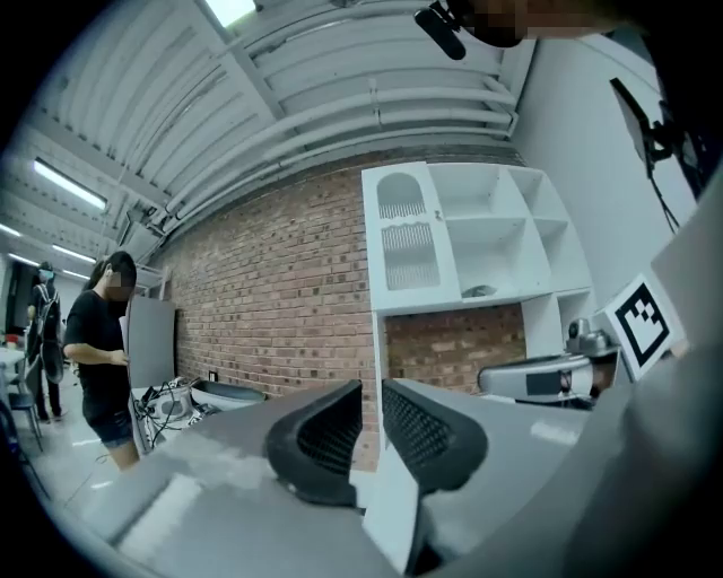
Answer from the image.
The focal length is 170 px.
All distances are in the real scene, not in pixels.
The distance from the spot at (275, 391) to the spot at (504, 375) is 115.0 centimeters.
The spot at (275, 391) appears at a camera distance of 88.4 centimeters.
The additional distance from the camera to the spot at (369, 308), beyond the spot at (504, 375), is 74.1 centimeters.
